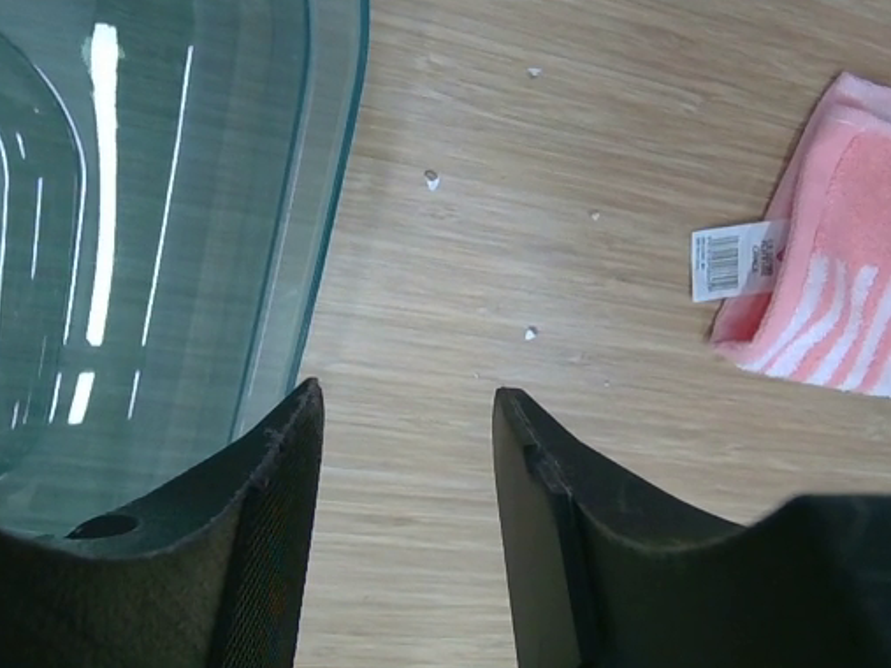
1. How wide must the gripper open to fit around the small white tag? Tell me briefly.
Around 4.0 cm across.
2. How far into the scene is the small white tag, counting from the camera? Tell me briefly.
Approximately 28.4 cm.
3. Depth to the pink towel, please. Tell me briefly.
Somewhere near 30.1 cm.
